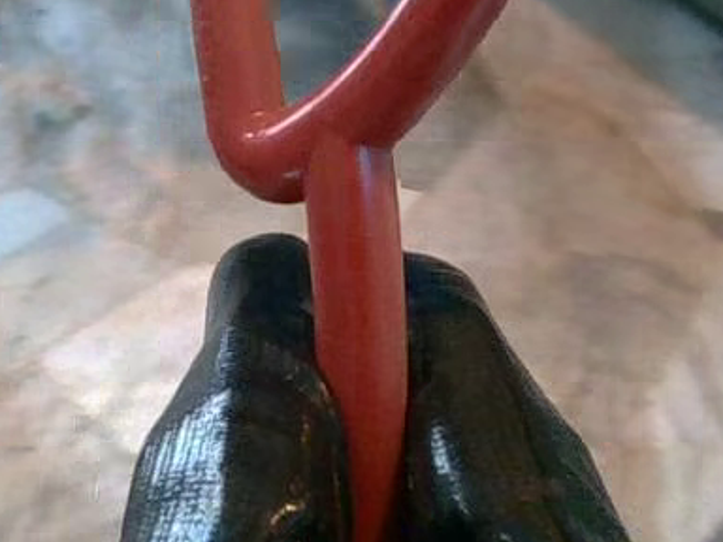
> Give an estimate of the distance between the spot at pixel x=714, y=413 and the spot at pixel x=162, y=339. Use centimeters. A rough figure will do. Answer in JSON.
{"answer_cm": 59}
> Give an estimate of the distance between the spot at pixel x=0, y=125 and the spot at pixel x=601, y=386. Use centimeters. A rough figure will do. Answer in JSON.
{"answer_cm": 76}
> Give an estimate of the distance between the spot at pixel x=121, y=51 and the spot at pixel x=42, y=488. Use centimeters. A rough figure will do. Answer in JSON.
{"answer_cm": 56}
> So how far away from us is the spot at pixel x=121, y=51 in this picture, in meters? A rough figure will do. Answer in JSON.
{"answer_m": 0.97}
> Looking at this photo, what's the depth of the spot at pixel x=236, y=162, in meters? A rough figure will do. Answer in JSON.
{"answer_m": 0.07}
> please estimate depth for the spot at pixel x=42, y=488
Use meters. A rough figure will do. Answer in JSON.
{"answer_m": 0.72}
